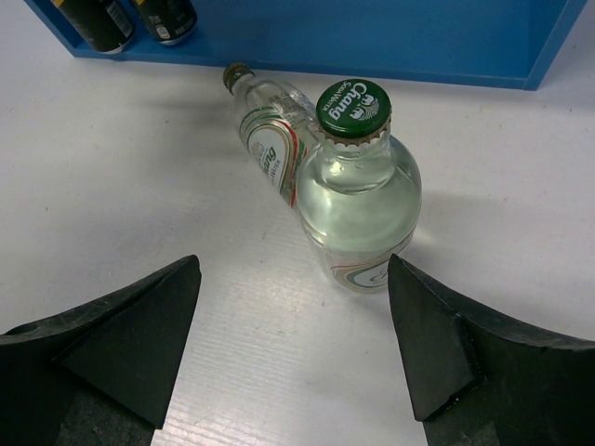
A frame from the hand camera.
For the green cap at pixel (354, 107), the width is 0.027 meters.
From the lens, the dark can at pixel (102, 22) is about 0.377 meters away.
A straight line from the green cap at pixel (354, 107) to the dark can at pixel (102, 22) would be 0.375 meters long.
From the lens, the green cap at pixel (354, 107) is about 0.132 meters away.
